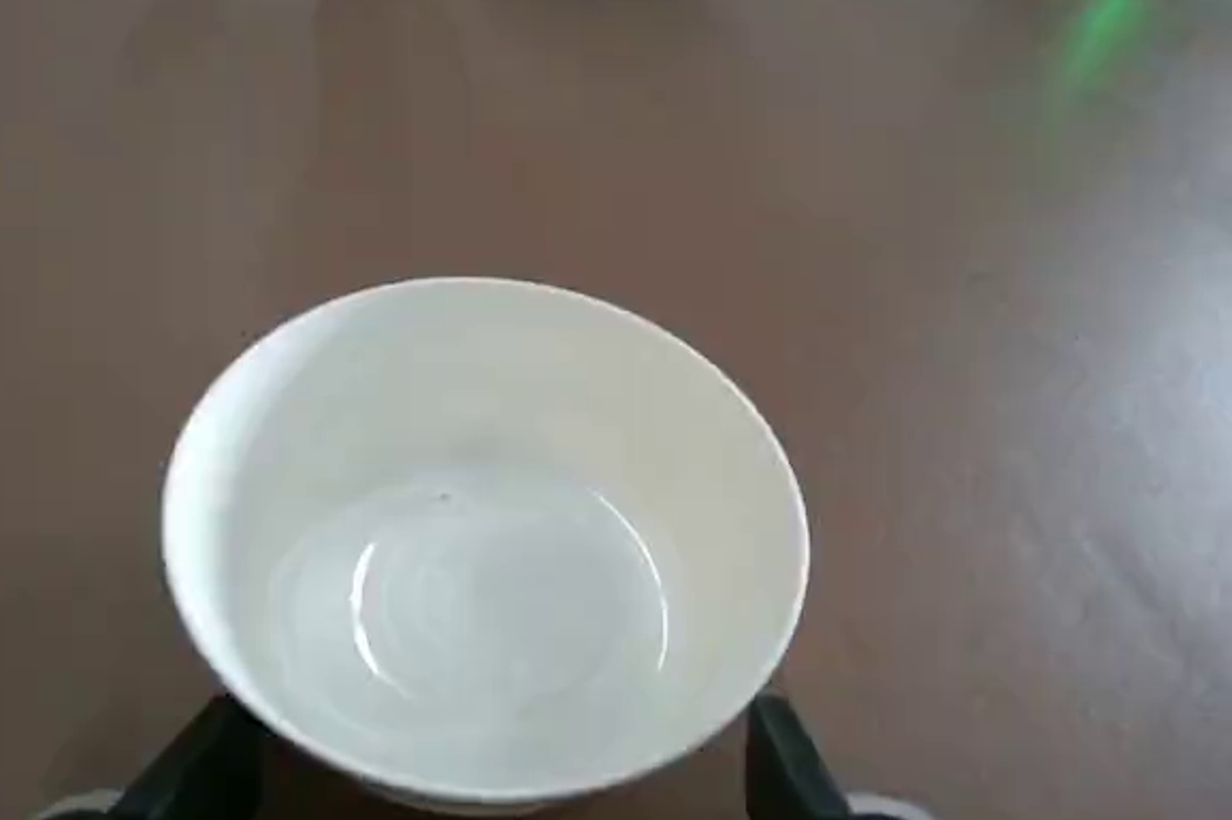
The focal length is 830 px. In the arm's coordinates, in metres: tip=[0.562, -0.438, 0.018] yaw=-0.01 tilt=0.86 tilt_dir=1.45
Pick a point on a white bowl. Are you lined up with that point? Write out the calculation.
White bowl: pixel (487, 537)
Going straight down, the gripper lands at: (504, 739)
Error right in the picture ≈ -0.006 m
Error up in the picture ≈ 0.049 m
Picture right, in the arm's axes = (cos(yaw), sin(yaw)) = (cos(-0.01), sin(-0.01)) = (1.000, -0.010)
Picture up, in the arm's axes = (-sin(yaw), cos(yaw)) = (0.010, 1.000)
Move = error right * picture right + error up * picture up = -0.006 * (1.000, -0.010) + 0.049 * (0.010, 1.000) = (-0.006, 0.049) m
Target = tip + move = (0.562, -0.438) + (-0.006, 0.049) = (0.556, -0.389) m
Distance to move = sqrt((-0.006)^2 + 0.049^2) = 0.049 m
Lined up (within 0.02 m)? 0.049 >= 0.02, so no
